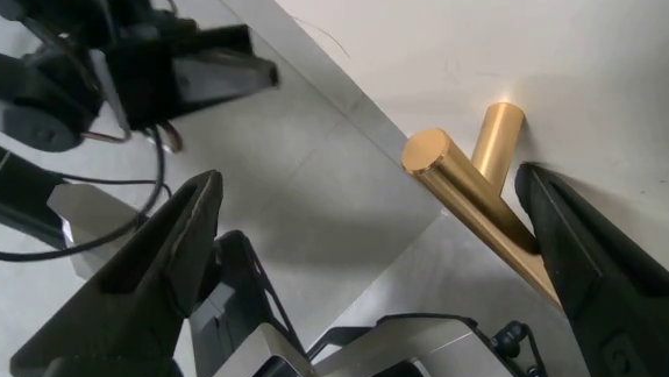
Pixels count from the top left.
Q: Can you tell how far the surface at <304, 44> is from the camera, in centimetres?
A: It's about 52.8 centimetres away.
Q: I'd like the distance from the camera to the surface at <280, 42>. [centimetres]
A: Depth: 51.5 centimetres.
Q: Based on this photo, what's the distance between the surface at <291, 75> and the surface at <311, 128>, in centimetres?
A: I'd say 10.6 centimetres.
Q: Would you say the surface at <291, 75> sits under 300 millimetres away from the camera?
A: no
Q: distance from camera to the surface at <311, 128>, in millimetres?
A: The surface at <311, 128> sits about 633 millimetres away.
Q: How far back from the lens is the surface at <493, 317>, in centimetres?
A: Somewhere near 74.3 centimetres.
